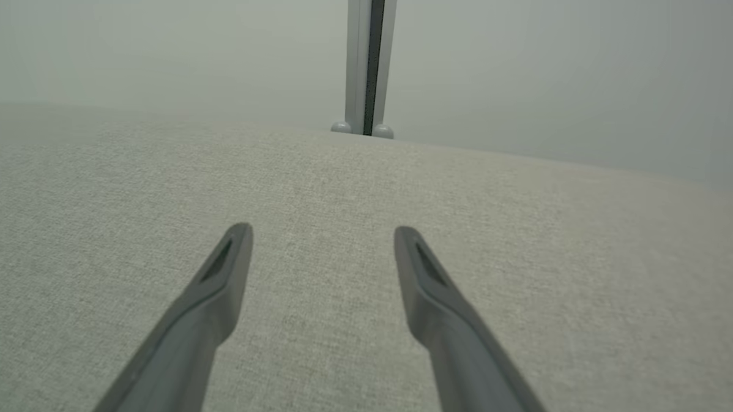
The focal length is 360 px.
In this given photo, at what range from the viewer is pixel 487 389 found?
0.064 metres

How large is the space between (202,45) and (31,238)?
1.735ft

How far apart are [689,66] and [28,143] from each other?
32.97 inches

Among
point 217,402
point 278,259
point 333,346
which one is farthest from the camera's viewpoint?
point 278,259

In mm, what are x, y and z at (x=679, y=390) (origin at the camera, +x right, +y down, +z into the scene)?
(140, 83, 166)

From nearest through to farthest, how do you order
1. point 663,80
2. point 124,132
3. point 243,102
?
point 124,132, point 663,80, point 243,102

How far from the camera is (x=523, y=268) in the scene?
8.68 inches

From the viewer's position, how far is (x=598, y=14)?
0.527 metres

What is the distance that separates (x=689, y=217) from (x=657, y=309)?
0.411 feet

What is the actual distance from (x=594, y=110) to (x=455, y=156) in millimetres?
384

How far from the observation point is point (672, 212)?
28.8cm

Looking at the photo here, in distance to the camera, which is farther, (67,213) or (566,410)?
(67,213)

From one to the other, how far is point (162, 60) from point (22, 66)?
0.377 metres

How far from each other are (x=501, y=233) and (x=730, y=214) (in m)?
0.201

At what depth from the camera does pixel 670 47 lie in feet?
1.750

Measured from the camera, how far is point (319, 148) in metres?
0.340

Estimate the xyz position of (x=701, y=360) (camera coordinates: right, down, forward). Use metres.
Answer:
(0.162, 0.075, 0.180)

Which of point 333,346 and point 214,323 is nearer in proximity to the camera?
point 214,323

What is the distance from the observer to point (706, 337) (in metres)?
0.192

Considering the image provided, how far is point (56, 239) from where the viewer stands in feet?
0.681

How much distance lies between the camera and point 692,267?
23.6cm

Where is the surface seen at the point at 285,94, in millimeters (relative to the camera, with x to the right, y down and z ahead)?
(-151, -208, 657)
